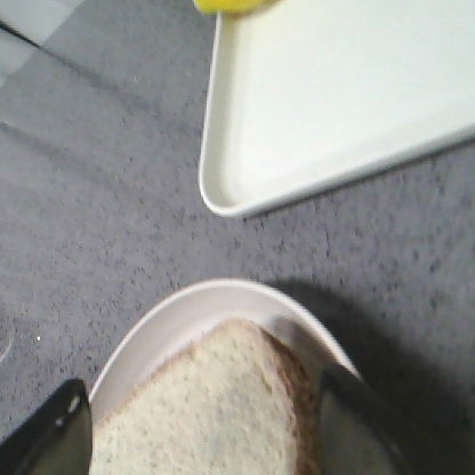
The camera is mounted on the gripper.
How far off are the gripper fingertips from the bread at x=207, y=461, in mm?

72

